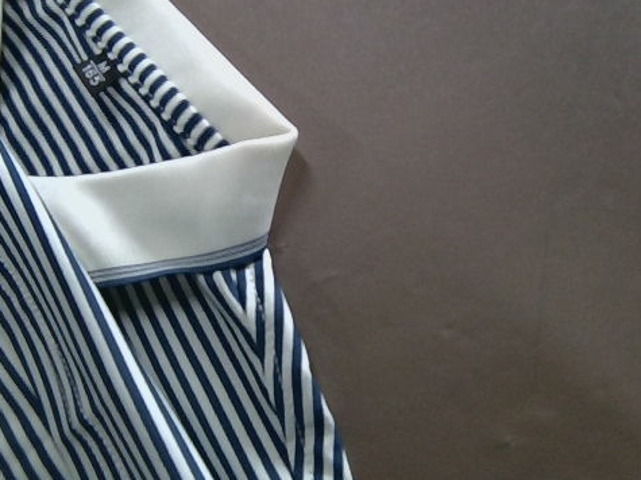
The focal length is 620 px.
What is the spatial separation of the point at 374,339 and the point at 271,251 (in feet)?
0.162

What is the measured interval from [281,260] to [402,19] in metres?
0.098

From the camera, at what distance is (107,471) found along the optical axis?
215 millimetres

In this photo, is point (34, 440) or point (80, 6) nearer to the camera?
point (34, 440)

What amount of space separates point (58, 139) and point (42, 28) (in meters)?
0.051

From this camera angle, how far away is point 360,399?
220 mm

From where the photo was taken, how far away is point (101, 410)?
212 millimetres

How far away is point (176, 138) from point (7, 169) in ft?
0.205

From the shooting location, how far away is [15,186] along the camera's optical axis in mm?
219

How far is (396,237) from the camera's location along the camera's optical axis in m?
0.223

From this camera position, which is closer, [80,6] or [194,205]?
[194,205]

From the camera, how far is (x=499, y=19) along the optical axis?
0.221 meters

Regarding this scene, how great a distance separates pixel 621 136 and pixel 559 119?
20 mm

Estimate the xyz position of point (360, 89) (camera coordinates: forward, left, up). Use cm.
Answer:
(22.8, -1.5, 5.5)

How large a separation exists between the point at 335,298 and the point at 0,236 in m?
0.126

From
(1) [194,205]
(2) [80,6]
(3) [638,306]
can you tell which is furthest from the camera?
(2) [80,6]

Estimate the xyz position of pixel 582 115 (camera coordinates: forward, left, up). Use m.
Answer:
(0.213, -0.087, 0.042)

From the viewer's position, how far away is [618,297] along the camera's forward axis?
8.22 inches

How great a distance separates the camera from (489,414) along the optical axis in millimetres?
213

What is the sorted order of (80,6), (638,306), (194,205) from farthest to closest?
1. (80,6)
2. (194,205)
3. (638,306)

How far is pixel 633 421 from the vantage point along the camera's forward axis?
205mm

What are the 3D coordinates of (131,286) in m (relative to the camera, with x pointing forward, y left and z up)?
(0.234, 0.072, -0.018)

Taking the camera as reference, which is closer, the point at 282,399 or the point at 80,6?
the point at 282,399
